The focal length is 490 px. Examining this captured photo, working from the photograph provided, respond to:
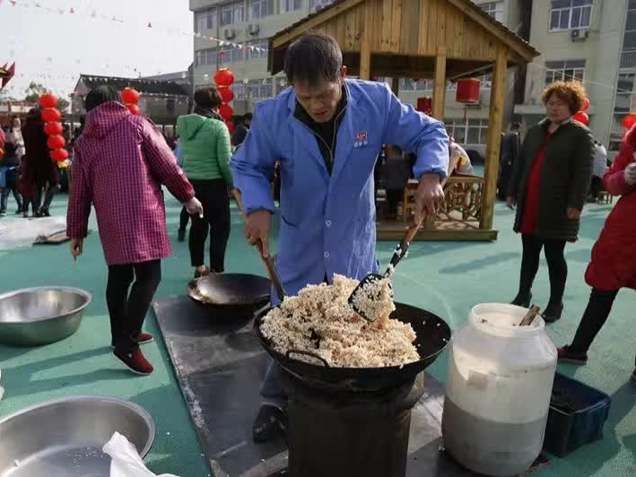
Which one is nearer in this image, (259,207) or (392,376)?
(392,376)

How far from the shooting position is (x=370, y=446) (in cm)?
183

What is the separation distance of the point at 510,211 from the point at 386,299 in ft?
30.1

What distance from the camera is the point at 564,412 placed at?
244 centimetres

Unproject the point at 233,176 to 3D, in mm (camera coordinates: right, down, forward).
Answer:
(-395, -292, 2298)

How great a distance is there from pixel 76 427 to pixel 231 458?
0.78 metres

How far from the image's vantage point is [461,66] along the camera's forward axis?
8238 mm

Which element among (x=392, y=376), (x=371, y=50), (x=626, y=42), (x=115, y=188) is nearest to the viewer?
(x=392, y=376)

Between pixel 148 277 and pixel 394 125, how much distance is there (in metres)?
1.82

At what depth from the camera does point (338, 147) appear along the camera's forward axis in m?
2.17

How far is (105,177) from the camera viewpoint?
2.95m

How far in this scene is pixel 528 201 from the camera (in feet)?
13.5

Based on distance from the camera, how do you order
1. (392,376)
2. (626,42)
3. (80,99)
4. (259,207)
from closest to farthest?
(392,376) → (259,207) → (626,42) → (80,99)

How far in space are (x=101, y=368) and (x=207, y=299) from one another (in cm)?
98

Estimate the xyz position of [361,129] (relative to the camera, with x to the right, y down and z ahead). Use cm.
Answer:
(19, -49, 220)

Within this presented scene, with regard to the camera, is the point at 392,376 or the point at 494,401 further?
the point at 494,401

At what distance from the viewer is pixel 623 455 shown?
2.50m

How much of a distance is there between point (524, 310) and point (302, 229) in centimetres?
117

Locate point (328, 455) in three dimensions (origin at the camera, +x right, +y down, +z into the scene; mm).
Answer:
(40, 818, 1859)

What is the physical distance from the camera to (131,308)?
3.13 meters

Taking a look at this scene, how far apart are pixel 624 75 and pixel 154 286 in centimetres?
2560

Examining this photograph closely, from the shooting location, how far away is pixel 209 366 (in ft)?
10.7

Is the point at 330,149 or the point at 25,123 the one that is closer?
the point at 330,149
